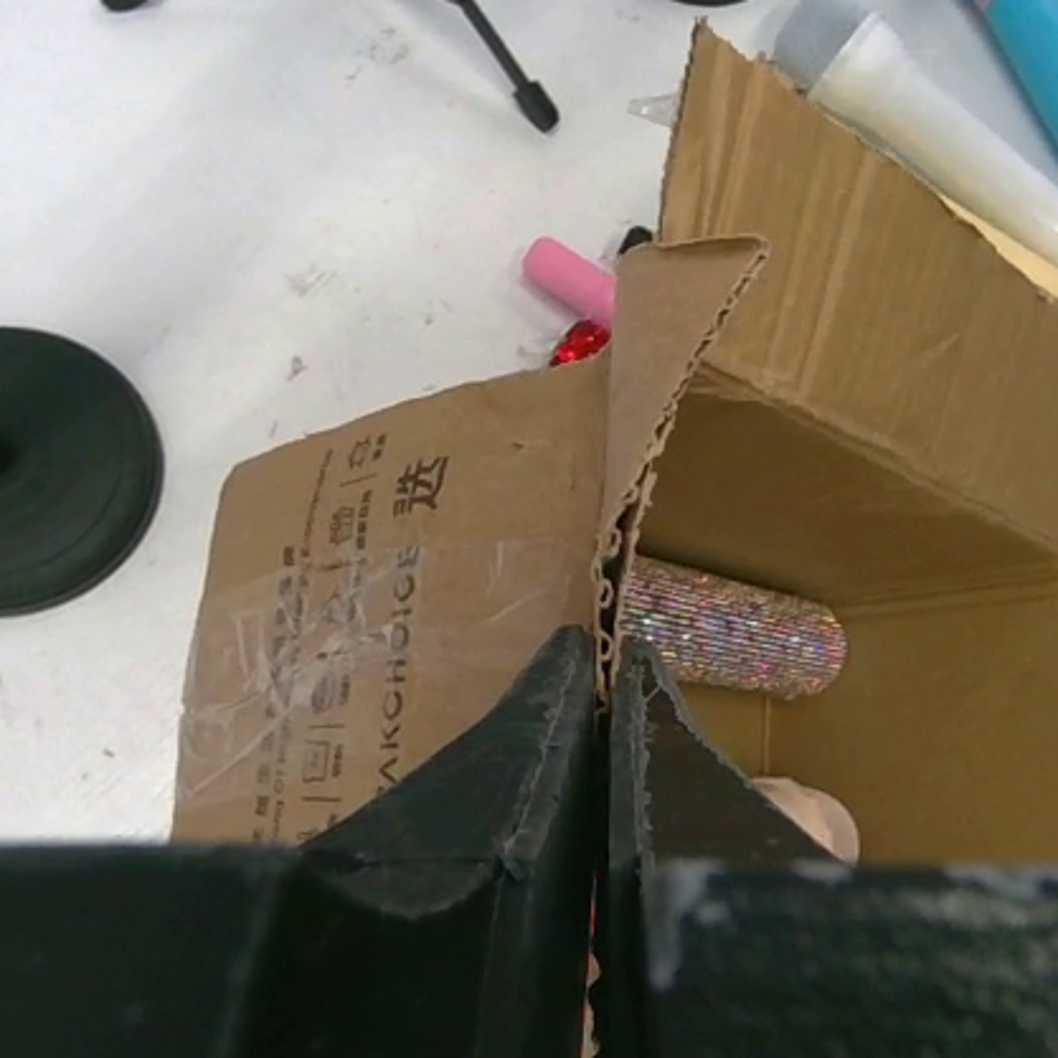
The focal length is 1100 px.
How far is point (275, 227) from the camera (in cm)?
45.8
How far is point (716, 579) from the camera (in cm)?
38.2
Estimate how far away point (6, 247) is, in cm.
43.1
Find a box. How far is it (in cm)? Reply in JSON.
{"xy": [828, 432], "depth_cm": 26.2}
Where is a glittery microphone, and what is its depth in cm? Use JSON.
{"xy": [744, 635], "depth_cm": 38.7}
